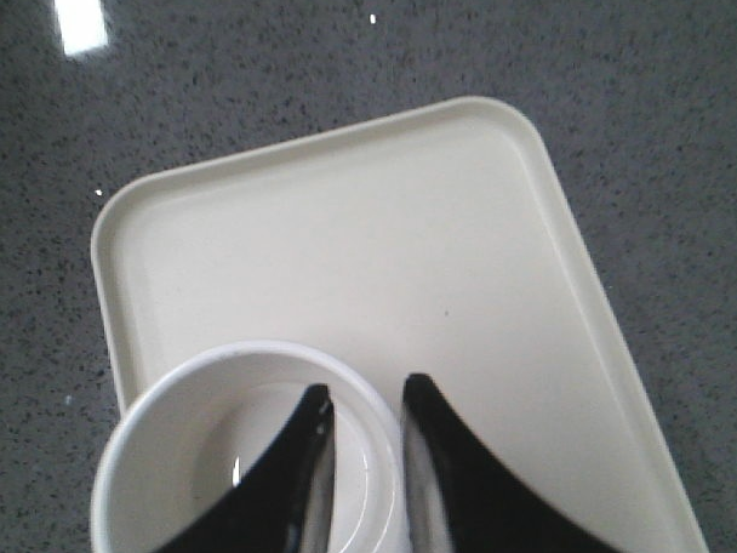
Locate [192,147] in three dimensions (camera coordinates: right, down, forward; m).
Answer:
(-0.090, -0.066, 0.302)

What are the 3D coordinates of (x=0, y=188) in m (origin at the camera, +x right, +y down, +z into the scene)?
(-0.179, -0.043, 0.291)

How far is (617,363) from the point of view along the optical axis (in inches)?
10.86

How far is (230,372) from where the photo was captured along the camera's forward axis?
211 mm

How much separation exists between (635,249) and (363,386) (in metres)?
0.181

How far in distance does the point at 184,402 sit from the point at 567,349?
0.569 ft

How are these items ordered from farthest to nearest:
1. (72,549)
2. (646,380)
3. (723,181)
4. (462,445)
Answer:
(723,181), (646,380), (72,549), (462,445)

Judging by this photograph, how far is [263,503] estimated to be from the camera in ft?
0.243

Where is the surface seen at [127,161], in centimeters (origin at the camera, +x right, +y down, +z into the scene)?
(-12.0, -5.7, 29.8)

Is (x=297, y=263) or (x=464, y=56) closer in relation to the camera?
(x=297, y=263)

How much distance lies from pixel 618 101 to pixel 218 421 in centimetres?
25.9

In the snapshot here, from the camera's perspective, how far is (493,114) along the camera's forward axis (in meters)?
0.304

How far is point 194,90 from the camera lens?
0.310 meters

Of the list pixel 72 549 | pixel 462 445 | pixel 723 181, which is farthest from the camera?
pixel 723 181

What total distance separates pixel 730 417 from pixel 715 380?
0.058 ft

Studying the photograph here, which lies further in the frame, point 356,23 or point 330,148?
point 356,23

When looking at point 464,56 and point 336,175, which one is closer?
point 336,175

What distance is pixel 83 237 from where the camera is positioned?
0.288m

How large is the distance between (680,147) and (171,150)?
26.3 cm

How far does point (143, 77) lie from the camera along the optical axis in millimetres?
310

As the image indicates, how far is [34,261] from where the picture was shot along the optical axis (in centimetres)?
28.3

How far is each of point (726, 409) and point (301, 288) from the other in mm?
206

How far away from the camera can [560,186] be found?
290 millimetres
